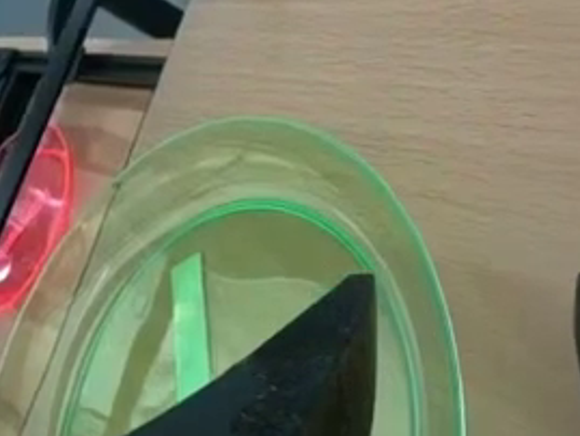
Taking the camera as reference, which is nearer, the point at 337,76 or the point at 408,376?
the point at 408,376

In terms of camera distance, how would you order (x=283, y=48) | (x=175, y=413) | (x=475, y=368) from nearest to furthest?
1. (x=175, y=413)
2. (x=475, y=368)
3. (x=283, y=48)

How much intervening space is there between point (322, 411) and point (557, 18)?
11.2 centimetres

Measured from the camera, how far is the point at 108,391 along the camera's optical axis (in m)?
0.205

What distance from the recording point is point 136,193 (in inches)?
8.66

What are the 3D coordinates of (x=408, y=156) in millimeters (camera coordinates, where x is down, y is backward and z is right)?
(-14, -161, 28)

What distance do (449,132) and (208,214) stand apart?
7.4 centimetres

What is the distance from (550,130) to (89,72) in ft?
1.667

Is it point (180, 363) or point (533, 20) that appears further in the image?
point (180, 363)

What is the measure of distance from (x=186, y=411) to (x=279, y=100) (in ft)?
0.460

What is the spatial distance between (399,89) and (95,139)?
0.439 m

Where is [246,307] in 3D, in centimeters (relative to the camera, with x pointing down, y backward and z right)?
(2.2, -17.9, -1.0)

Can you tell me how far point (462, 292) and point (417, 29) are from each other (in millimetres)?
70

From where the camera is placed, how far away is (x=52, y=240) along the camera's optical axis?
1.852 ft

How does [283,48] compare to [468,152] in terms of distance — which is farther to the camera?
[283,48]

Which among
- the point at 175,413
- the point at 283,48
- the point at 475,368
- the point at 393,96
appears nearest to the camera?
the point at 175,413

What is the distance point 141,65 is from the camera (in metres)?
0.546

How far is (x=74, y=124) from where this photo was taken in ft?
1.980

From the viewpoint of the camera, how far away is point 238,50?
0.220 metres

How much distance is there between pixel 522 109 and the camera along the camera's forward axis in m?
0.144

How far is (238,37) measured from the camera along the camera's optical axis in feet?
0.729

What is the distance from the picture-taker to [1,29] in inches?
120.60

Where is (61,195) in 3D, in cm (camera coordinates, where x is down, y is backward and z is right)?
(-1.8, -57.7, -17.1)
